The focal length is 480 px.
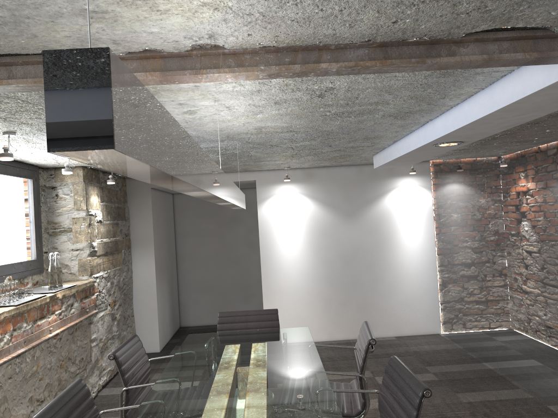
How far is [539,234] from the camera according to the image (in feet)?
12.1

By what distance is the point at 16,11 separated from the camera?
132 cm

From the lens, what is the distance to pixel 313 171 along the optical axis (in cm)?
599

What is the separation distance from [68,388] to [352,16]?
1947 millimetres

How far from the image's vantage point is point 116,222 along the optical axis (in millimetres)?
5395

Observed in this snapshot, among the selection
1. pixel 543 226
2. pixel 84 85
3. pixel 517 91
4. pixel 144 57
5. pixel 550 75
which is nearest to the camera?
pixel 84 85

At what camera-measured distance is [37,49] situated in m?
1.61

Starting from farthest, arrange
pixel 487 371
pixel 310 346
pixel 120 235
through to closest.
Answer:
pixel 120 235
pixel 487 371
pixel 310 346

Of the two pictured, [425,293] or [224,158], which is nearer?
[224,158]

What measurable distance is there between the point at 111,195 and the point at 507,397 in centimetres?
427

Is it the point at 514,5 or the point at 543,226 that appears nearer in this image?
the point at 514,5

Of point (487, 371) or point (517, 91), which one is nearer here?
point (517, 91)

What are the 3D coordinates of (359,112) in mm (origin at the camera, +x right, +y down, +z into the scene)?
(486, -581, 2921)

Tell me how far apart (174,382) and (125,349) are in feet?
1.68

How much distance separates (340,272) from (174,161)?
5.26m

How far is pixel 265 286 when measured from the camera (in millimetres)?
5942

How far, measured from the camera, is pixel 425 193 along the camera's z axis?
6.01m

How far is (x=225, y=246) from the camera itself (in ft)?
24.0

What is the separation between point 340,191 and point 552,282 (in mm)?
2835

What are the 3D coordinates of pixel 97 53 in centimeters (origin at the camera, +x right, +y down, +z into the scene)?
(-20, -17, 53)

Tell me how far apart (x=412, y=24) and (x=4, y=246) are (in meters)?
3.54

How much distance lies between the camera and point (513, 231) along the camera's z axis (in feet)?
13.4

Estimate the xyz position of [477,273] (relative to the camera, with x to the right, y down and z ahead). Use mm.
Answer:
(1982, 644, 4823)
